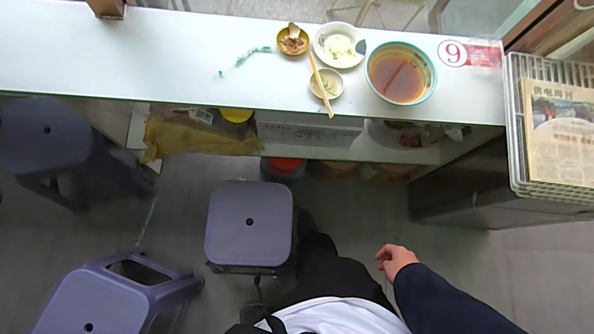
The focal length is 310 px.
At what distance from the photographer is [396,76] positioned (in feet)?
2.740

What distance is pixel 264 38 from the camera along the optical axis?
1084 millimetres

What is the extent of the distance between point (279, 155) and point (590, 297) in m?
1.595

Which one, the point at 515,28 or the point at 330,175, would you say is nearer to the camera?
the point at 515,28

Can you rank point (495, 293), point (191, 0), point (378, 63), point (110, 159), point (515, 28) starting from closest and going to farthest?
1. point (378, 63)
2. point (515, 28)
3. point (110, 159)
4. point (495, 293)
5. point (191, 0)

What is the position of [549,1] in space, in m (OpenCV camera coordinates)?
(0.677, -0.444, 0.842)

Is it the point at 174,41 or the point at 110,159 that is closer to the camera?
the point at 174,41

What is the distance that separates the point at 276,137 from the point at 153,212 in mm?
730

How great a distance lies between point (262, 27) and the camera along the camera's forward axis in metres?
1.076

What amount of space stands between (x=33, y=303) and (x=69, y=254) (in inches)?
9.56

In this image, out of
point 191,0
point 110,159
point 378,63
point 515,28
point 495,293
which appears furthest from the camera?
point 191,0

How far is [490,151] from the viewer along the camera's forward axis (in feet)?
3.856

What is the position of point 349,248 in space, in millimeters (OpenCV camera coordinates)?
(249, 386, 1481)

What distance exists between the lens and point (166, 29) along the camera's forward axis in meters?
0.941

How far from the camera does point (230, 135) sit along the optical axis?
1.079 metres

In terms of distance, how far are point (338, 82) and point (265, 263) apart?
579 mm

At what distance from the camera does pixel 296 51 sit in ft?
2.831

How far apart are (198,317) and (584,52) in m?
1.597

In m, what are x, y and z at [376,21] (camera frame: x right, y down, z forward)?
(0.485, -0.889, 1.912)

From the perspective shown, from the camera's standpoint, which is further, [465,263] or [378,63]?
[465,263]

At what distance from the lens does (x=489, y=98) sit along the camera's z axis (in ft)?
2.869

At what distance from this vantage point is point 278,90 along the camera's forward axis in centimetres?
84.8

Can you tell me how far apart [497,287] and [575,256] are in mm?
415
